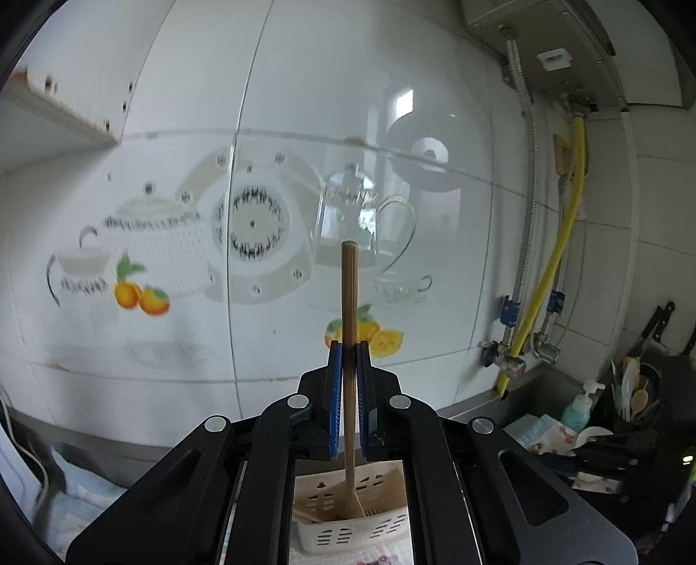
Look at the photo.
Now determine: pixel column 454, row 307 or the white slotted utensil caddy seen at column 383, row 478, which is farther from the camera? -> Pixel column 454, row 307
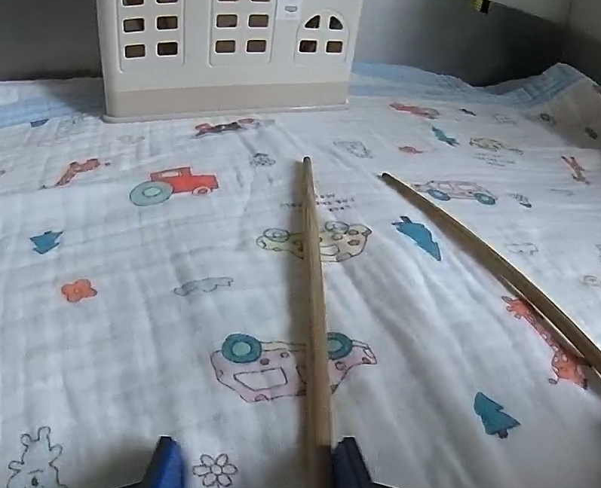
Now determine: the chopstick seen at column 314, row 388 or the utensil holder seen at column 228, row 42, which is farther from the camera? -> The utensil holder
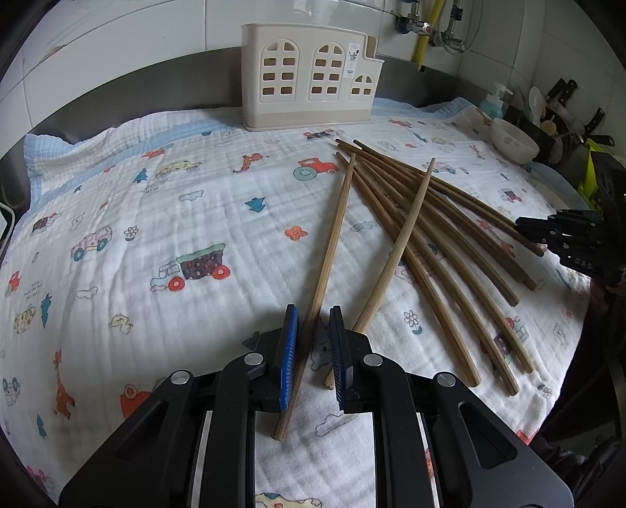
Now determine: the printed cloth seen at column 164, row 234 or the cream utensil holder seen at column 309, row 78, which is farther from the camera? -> The cream utensil holder
